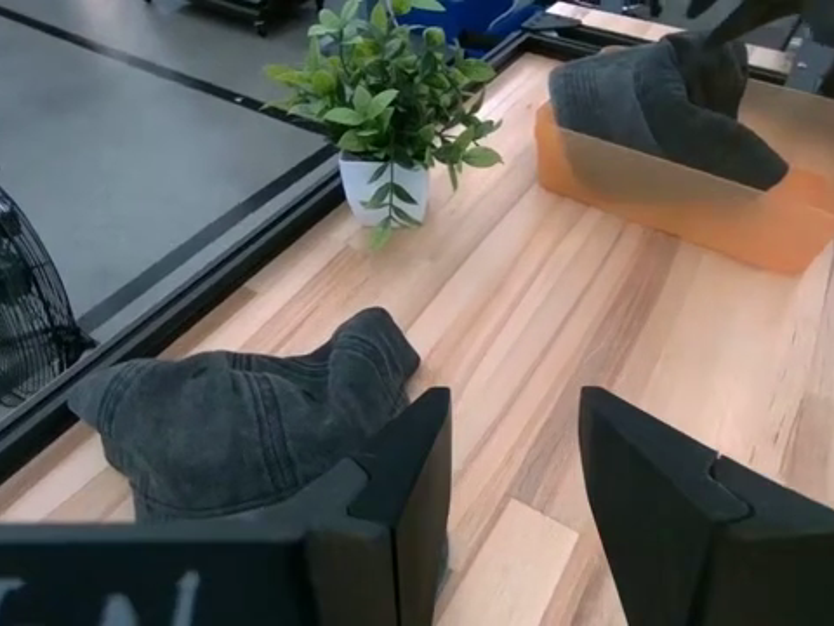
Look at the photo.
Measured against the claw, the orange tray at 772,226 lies right.
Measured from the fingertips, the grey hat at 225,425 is 0.213m away.
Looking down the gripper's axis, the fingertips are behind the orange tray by 0.318m.
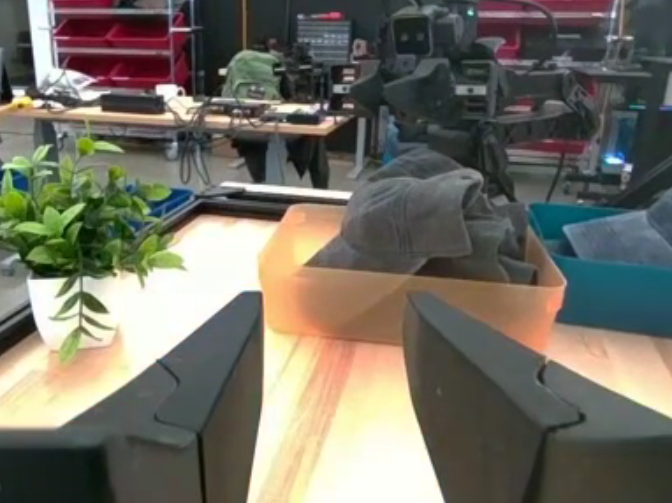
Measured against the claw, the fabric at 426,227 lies right.
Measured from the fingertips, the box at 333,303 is 0.380m away.
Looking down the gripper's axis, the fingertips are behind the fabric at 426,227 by 0.332m.
